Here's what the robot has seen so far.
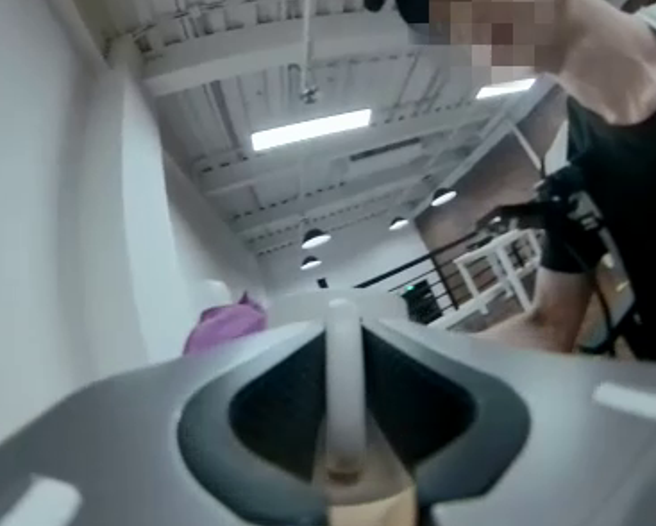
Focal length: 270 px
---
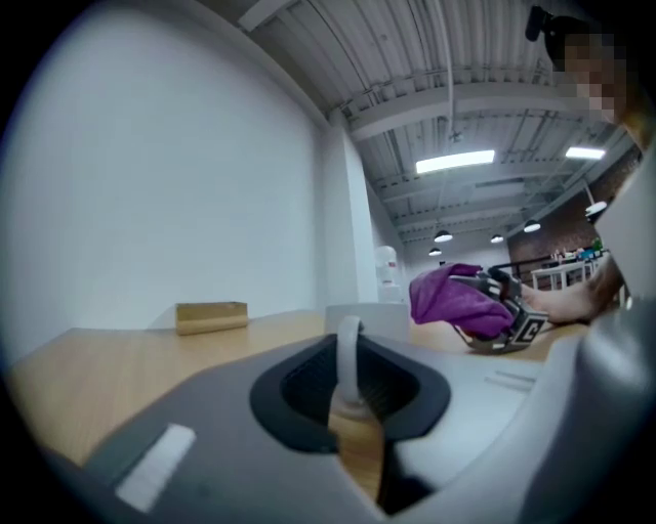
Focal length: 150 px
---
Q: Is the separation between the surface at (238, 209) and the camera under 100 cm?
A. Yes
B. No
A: A
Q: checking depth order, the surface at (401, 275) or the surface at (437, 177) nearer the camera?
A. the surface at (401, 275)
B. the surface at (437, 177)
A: B
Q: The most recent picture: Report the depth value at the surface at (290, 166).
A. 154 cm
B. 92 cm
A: B
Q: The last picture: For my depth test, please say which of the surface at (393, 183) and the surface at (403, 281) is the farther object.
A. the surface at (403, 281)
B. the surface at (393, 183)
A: A
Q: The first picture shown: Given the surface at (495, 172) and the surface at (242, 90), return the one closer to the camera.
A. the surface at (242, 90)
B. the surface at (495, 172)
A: A
